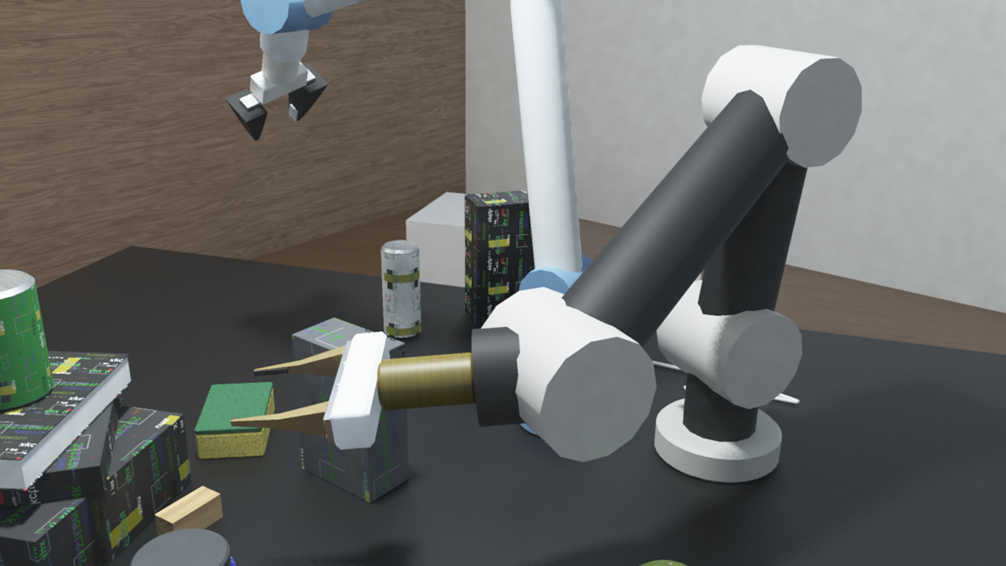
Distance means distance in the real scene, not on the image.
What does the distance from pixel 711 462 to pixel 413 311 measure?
500mm

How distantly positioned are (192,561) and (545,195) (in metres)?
0.499

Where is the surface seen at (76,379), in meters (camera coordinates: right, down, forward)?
(-0.404, 0.091, 0.861)

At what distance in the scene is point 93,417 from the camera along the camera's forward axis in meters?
0.848

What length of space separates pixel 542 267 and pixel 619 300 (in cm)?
27.2

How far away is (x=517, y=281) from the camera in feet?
4.368

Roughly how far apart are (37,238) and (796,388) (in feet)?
9.132

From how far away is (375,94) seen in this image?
4.208 metres

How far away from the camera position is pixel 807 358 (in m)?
1.253

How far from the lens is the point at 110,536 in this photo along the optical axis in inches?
32.39

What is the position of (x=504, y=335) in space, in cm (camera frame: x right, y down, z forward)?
(0.1, 4.2, 71.5)

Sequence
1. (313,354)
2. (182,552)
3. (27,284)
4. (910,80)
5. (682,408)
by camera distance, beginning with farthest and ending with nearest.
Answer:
(910,80) → (682,408) → (313,354) → (27,284) → (182,552)

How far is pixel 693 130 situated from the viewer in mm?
3973

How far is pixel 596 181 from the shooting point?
14.294 feet

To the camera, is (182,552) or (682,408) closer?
(182,552)

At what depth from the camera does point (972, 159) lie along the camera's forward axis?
10.885 feet

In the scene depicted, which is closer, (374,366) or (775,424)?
(374,366)
